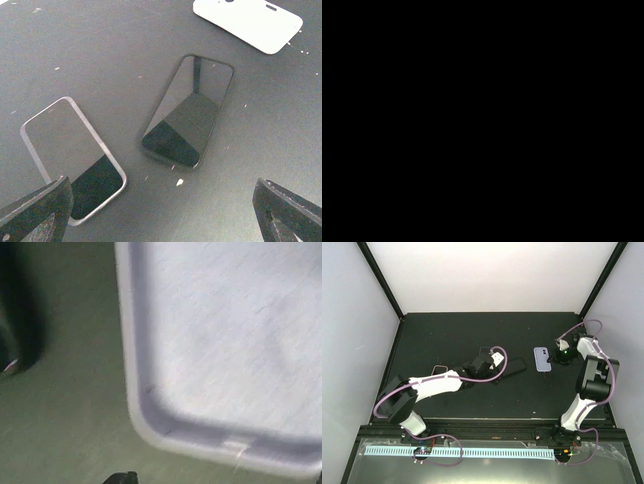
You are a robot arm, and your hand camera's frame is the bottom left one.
(1) how far is it the phone case at column 237, row 255 to the surface at column 129, row 461
(Unit: centimetres)
Solution: around 9.8 centimeters
(2) Would you say the phone case at column 237, row 255 is behind the surface at column 129, row 461, depth-wise, from the camera's view?
Solution: no
(3) Which of the surface at column 137, row 389 or the surface at column 6, row 428 is the shorter distance from the camera?
Solution: the surface at column 137, row 389
(4) Need the farther of the surface at column 224, row 415 and the surface at column 79, row 387 from the camera.
Solution: the surface at column 79, row 387
(5) How much distance separates the camera from the surface at column 249, row 420? (Unit: centimetres)
Solution: around 15.4 centimeters
